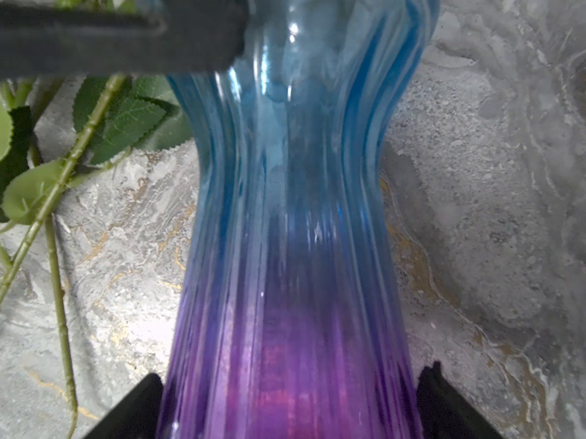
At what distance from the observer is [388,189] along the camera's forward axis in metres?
0.158

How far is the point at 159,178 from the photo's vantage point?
163 mm

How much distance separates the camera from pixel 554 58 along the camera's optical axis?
15.5 cm

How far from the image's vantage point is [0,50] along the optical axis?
53 millimetres

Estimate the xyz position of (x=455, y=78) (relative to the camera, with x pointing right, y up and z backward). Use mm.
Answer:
(84, 69, -157)

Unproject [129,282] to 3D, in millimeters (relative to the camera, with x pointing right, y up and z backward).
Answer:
(-89, -32, -164)

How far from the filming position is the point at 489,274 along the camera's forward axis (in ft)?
0.512

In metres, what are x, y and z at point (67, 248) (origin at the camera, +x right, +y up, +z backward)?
(-0.125, -0.015, -0.166)

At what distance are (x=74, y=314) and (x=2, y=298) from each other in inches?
1.67

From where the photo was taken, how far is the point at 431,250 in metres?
0.157

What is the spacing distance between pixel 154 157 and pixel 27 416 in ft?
0.500

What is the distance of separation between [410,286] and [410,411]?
0.073 meters

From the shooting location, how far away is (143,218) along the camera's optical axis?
164 mm

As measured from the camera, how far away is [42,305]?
16.6 cm

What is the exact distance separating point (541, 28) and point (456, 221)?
10.2 cm

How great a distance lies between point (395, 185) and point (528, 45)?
3.73 inches

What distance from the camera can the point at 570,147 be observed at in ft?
0.506

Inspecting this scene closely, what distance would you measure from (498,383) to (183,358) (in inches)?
6.16
